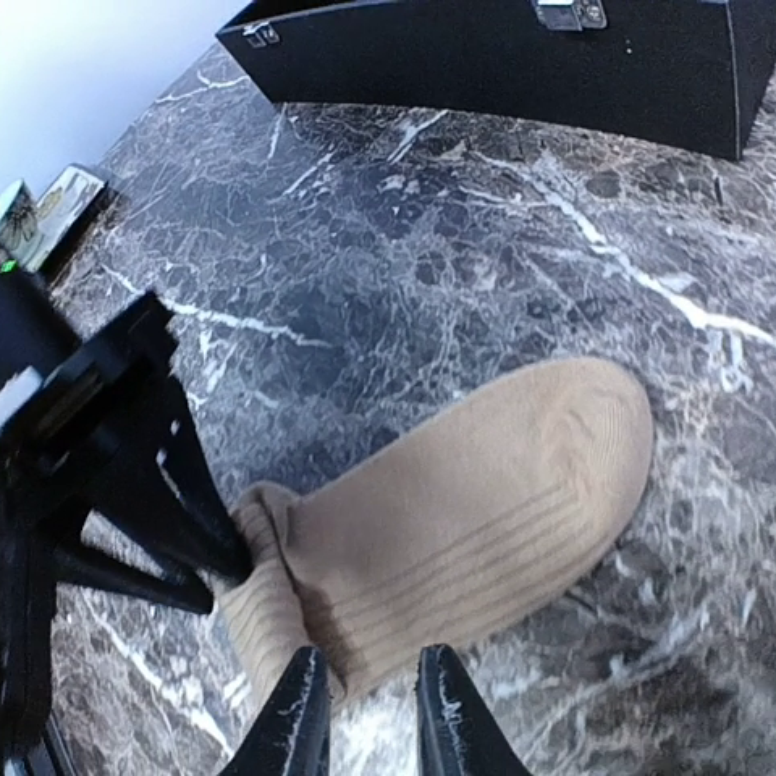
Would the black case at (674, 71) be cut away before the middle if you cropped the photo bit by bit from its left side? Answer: no
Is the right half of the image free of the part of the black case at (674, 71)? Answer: no
